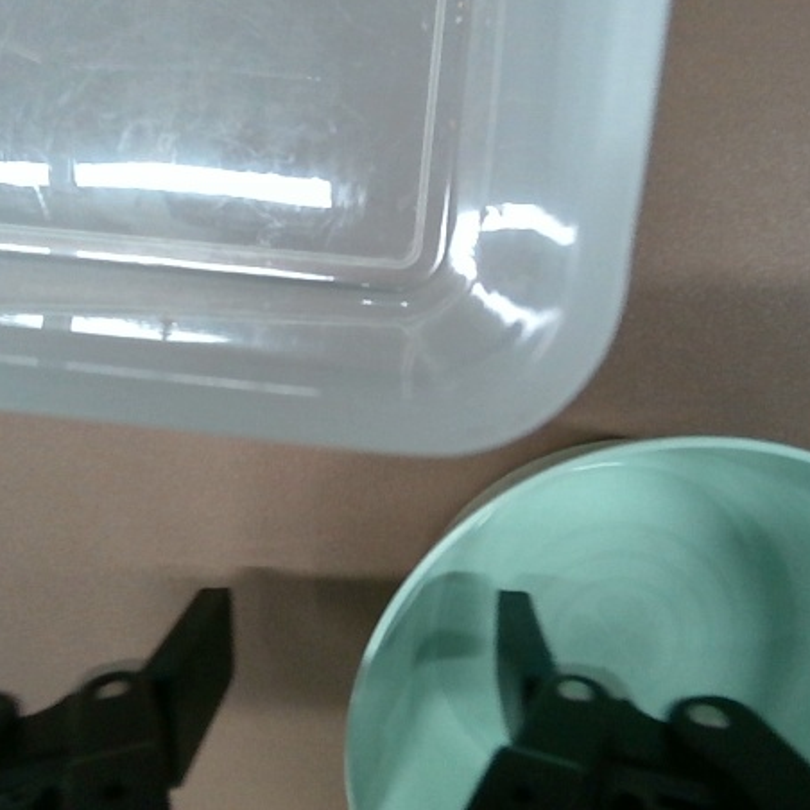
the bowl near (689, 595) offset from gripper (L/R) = 77 mm right
